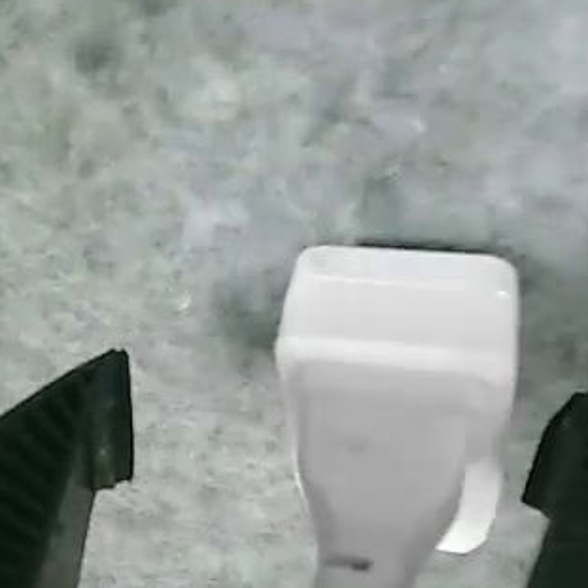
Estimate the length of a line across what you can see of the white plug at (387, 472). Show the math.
Real size: about 2.8 cm
Endpoints: (297, 469), (501, 477)
Size in pixels = sqrt((501 - 297)^2 + (477 - 469)^2) = 204 px
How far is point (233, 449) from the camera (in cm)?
15.7
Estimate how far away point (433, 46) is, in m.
0.097
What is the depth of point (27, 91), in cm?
11.6
